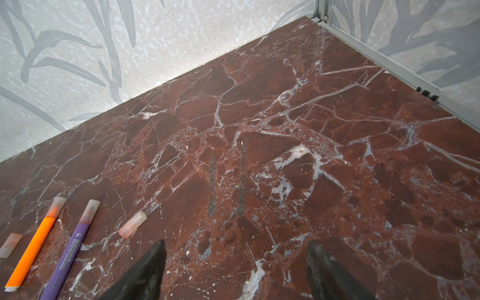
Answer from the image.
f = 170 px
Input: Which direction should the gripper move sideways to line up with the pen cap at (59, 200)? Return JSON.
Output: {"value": "left"}
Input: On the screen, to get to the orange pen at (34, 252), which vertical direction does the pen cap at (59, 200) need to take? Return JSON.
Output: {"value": "down"}
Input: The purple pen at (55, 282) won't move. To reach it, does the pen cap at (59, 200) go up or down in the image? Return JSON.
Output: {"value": "down"}
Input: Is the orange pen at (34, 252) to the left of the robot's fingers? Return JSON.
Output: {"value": true}
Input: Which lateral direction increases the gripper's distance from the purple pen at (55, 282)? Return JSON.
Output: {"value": "right"}
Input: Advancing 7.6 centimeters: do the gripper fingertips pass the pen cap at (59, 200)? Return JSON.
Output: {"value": false}
